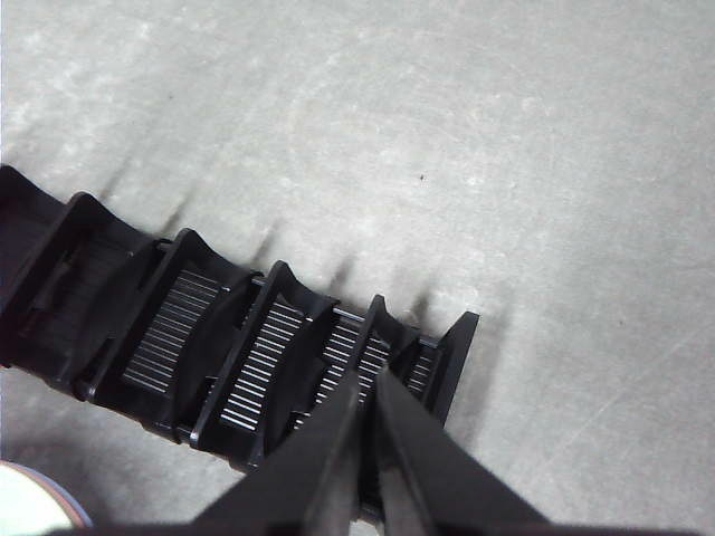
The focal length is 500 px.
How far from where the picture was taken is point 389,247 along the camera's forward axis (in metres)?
0.364

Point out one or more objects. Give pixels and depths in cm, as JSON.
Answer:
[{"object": "rack", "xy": [225, 336], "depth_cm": 33.2}]

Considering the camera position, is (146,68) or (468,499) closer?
(468,499)

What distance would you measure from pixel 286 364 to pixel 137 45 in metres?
0.338

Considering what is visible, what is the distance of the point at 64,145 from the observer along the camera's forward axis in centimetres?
41.4

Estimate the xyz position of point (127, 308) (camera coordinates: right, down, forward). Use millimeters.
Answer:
(-149, 27, 317)

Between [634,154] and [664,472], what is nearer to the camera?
[664,472]

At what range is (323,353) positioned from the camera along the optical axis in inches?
12.88

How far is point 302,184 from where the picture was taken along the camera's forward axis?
0.389 m

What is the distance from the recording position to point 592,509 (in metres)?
0.292

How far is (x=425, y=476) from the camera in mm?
76

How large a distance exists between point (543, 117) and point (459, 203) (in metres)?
0.103

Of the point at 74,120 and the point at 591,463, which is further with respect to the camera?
the point at 74,120

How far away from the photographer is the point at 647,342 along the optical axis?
1.075 feet

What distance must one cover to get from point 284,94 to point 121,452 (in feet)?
0.969

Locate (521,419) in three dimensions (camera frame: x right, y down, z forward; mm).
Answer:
(96, 95, 314)

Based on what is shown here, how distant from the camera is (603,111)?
0.400 metres

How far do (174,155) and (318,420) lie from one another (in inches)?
14.25
